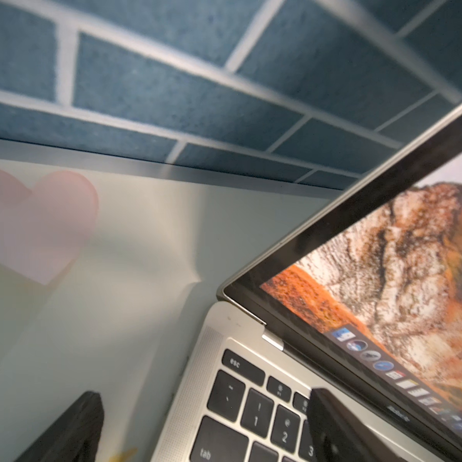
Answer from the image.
**Question:** How far must I translate sideways so my jaws align with the laptop located at (412, 305)? Round it. Tell me briefly.
**Answer:** Something like 4 inches right.

**Question:** How far is the laptop located at (412, 305) beyond where the jaws currently end, along the gripper axis? Round it. Tell me briefly.
**Answer:** 1 inch along the approach axis.

